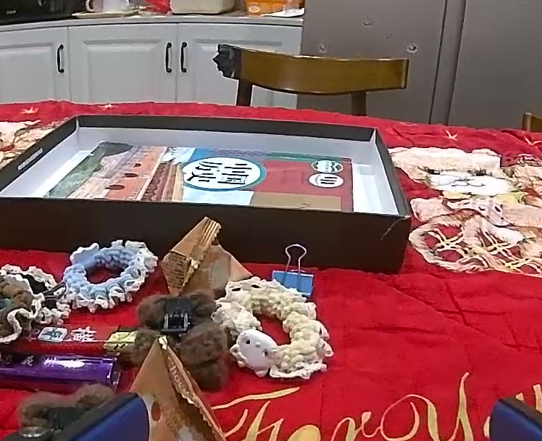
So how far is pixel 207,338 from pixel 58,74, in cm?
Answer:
201.3 centimeters
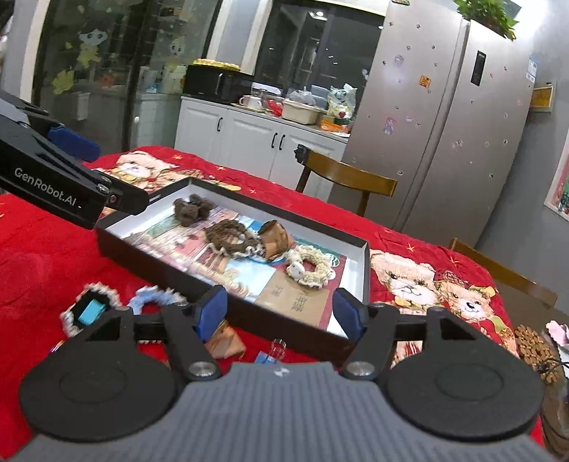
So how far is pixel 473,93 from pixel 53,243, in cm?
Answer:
163.7 centimeters
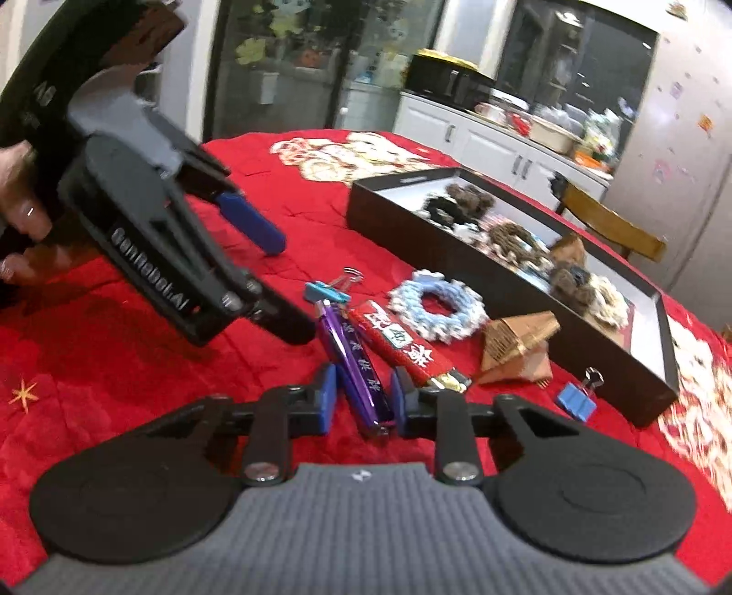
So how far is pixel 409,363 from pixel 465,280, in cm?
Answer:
11.7 centimeters
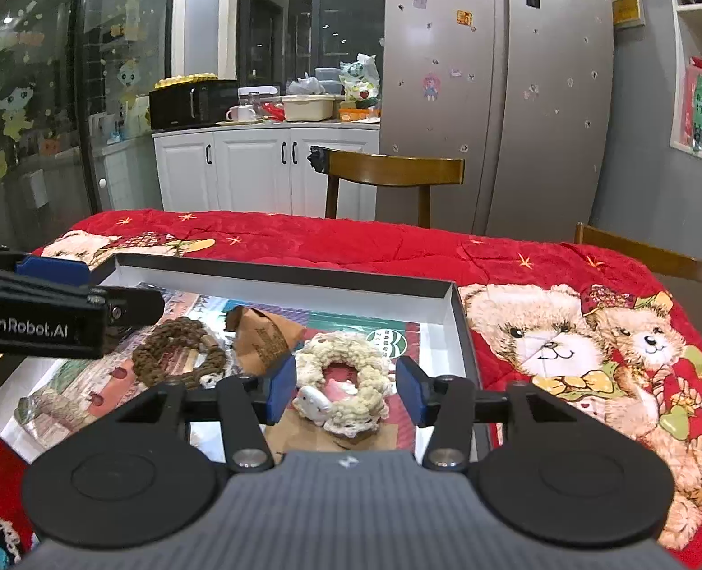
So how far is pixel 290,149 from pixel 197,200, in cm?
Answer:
67.6 centimeters
